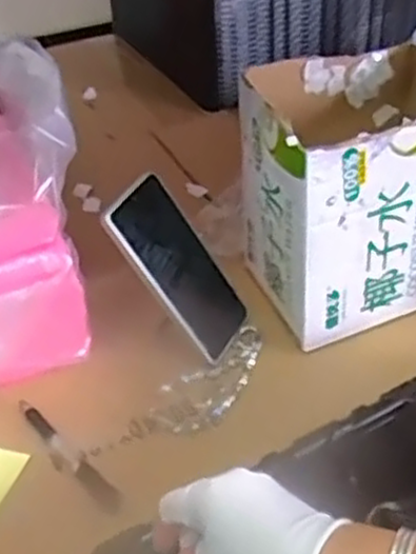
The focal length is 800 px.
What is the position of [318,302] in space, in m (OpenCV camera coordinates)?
(0.094, 0.022, 0.675)

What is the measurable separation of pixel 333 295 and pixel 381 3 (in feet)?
1.870

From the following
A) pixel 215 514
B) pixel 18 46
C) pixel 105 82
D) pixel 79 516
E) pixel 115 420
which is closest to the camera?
pixel 215 514

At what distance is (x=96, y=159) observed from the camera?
98.9cm

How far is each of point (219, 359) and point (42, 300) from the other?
15.9 cm

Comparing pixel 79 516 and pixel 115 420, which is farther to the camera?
pixel 115 420

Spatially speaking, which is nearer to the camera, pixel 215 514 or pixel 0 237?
pixel 215 514

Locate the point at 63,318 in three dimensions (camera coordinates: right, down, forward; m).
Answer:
(-0.120, 0.035, 0.682)

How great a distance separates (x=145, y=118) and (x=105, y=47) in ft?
0.851

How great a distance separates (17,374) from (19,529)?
0.141 meters

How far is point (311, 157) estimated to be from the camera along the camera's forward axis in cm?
58.3

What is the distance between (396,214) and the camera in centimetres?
65.9

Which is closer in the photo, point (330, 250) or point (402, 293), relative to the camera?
point (330, 250)

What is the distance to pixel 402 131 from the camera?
60.8cm

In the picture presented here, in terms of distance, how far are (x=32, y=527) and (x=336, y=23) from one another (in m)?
0.746

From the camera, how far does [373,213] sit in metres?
0.646

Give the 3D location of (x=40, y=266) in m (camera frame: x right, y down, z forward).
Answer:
(-0.130, -0.008, 0.641)

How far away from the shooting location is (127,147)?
39.22 inches

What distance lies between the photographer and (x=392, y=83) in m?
0.740

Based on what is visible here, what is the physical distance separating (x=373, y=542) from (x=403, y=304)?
32.0cm

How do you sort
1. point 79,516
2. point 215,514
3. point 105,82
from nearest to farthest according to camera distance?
point 215,514
point 79,516
point 105,82

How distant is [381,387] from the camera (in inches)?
27.69

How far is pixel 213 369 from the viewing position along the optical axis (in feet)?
2.267
